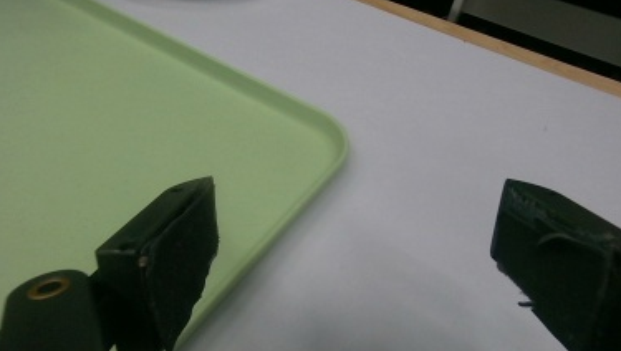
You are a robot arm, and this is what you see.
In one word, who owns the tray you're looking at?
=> Unknown
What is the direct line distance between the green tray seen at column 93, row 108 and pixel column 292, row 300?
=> 17.5 centimeters
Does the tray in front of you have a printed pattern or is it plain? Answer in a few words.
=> Plain, with no printed pattern
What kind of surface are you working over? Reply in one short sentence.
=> I'm over a flat white surface with a wood-coloured edge.
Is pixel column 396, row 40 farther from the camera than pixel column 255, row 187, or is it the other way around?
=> pixel column 396, row 40
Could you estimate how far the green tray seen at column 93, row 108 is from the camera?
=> 22.8 centimeters
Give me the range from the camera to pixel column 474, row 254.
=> 18.6 centimeters
